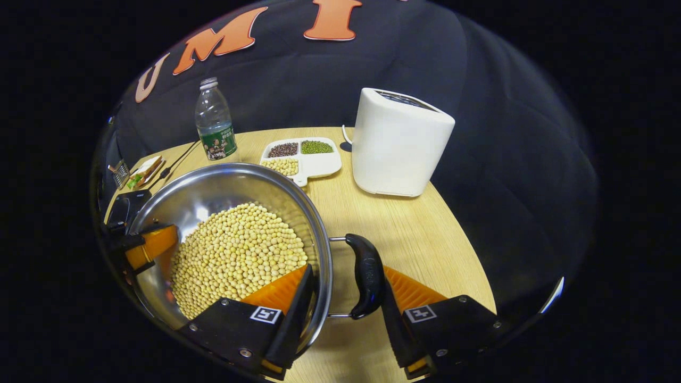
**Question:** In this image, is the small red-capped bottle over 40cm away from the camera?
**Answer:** no small red-capped bottle in this image

